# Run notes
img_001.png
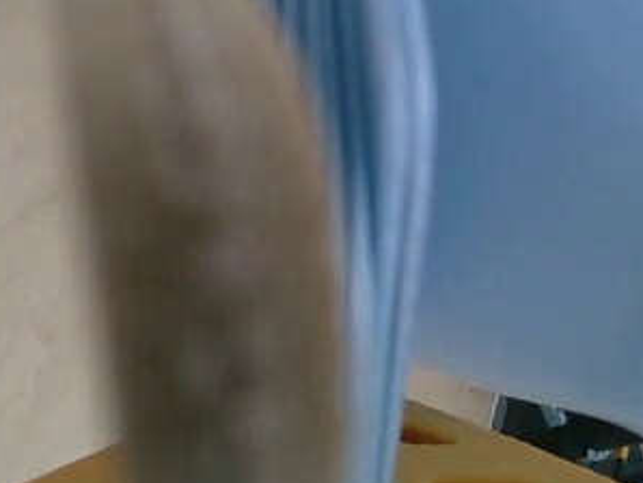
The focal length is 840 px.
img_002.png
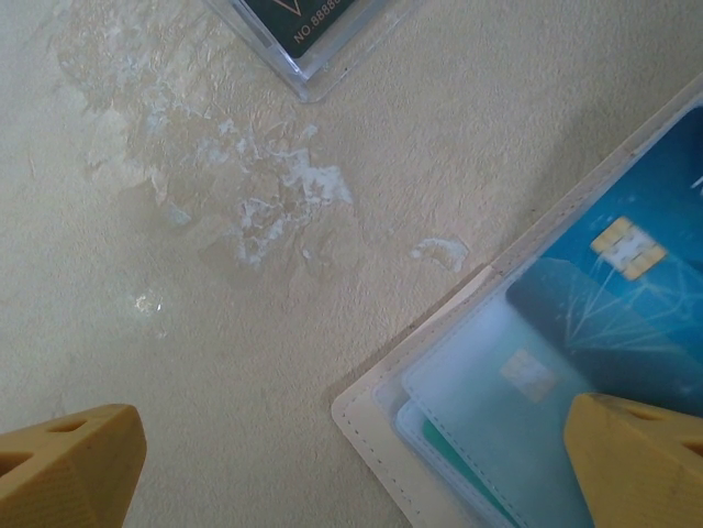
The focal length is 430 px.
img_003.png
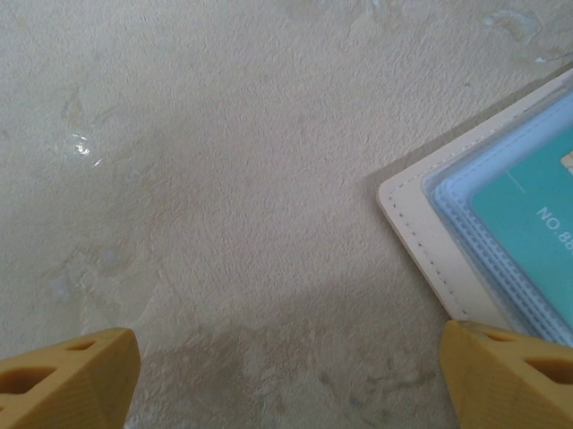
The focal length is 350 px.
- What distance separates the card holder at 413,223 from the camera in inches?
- I'd estimate 3.9 inches.
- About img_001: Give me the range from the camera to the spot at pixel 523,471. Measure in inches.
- Around 3.0 inches.
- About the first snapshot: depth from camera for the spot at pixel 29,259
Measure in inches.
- Roughly 11.4 inches.
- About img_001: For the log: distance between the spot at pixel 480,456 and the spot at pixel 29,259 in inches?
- Around 9.5 inches, point to point.
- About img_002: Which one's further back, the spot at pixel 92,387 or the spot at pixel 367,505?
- That would be the spot at pixel 92,387.
